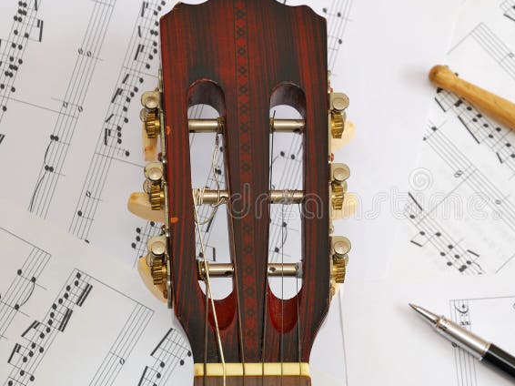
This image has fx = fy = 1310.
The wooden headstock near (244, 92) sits 62.6 centimetres from the camera.
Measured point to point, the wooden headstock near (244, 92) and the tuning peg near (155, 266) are 9.3 centimetres apart.
